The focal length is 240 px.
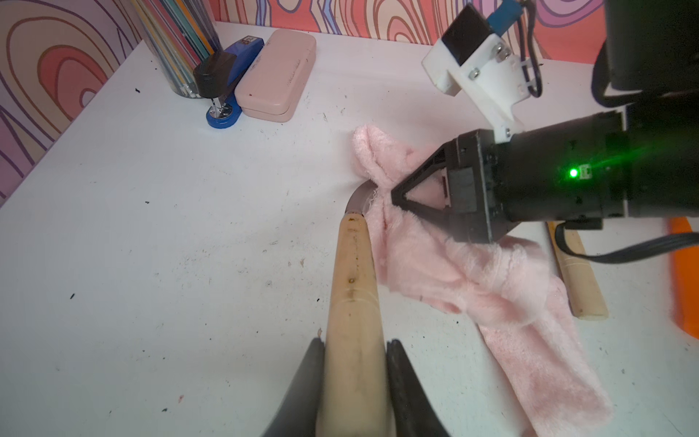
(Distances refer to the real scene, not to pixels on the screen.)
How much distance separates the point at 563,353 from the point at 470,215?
0.135m

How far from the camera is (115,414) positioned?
175mm

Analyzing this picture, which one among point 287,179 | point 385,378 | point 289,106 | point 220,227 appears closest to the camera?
point 385,378

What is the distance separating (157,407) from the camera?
0.585ft

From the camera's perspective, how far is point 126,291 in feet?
0.702

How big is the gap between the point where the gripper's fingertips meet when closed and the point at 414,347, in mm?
140

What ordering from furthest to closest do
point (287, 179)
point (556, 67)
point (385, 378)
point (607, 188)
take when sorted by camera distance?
point (556, 67), point (287, 179), point (607, 188), point (385, 378)

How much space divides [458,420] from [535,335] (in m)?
0.088

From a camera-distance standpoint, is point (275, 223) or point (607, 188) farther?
point (275, 223)

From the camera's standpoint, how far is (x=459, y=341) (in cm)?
21.5

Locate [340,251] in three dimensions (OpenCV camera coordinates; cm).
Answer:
(-0.5, 1.7, 12.3)

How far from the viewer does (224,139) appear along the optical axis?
30.4 centimetres

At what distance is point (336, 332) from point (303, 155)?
24.6 centimetres

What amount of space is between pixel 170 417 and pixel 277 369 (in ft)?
0.254

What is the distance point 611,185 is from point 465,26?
13.2 cm

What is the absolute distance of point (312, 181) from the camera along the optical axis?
0.285 metres

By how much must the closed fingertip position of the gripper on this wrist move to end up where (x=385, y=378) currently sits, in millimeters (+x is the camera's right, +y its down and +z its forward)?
(11, -2, -18)

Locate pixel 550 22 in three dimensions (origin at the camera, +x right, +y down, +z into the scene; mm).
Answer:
(367, -331, 448)

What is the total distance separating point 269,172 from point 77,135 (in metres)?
0.232

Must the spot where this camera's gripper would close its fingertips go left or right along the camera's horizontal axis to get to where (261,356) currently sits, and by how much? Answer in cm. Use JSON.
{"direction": "left", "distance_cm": 7.3}

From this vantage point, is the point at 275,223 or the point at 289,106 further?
the point at 289,106

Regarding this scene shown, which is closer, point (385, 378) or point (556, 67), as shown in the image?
point (385, 378)

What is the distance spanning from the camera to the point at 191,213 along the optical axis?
0.832ft

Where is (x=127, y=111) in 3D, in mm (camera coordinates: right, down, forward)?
(-286, -123, 312)

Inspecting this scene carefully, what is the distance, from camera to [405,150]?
0.242m

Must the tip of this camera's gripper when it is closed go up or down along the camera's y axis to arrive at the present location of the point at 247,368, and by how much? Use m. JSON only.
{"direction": "down", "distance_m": 0.064}

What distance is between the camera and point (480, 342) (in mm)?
216
